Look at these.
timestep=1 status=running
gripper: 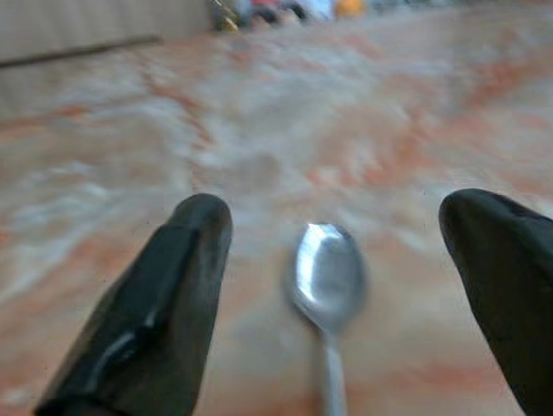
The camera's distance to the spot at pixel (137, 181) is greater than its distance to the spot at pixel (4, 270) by 6.8 cm.
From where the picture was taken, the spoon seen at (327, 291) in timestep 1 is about 18.1 cm away.
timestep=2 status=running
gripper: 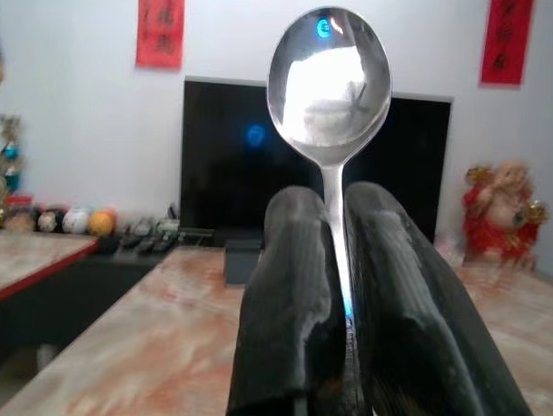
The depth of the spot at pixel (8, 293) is 64.2 cm.
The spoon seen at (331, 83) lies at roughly 11.2 cm from the camera.
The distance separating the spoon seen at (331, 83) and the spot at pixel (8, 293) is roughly 74.4 cm.
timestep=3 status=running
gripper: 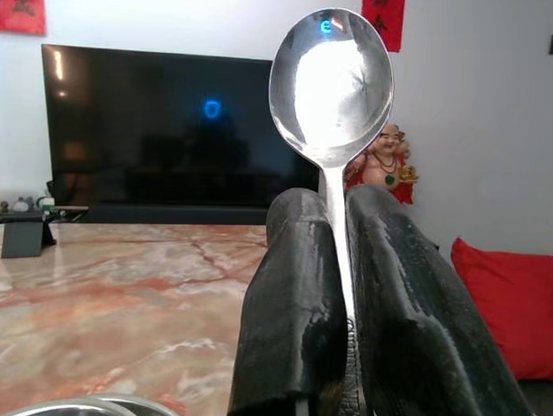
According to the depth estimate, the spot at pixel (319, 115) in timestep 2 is 11.3 cm from the camera.
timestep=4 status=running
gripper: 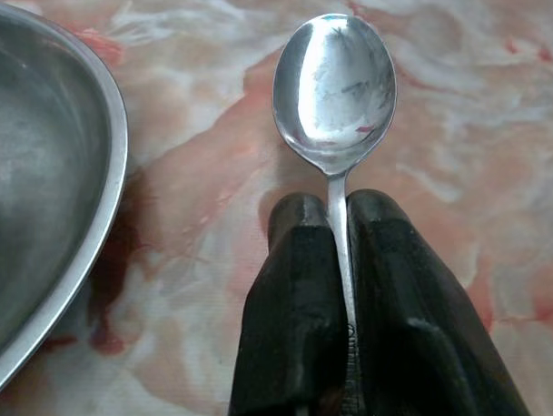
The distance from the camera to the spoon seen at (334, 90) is 12.1 cm.
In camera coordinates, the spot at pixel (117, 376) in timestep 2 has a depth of 39.4 cm.
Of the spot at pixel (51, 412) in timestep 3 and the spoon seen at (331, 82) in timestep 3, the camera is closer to the spoon seen at (331, 82) in timestep 3.
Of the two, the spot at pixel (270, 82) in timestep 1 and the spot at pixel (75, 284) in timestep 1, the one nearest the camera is the spot at pixel (75, 284) in timestep 1.
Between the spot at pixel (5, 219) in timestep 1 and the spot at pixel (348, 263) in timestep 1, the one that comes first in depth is the spot at pixel (348, 263) in timestep 1.
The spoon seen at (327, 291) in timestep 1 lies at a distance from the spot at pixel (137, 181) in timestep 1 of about 21.1 cm.
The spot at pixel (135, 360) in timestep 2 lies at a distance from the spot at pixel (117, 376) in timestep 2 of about 3.3 cm.
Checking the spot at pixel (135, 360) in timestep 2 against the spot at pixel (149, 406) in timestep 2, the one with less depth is the spot at pixel (149, 406) in timestep 2.
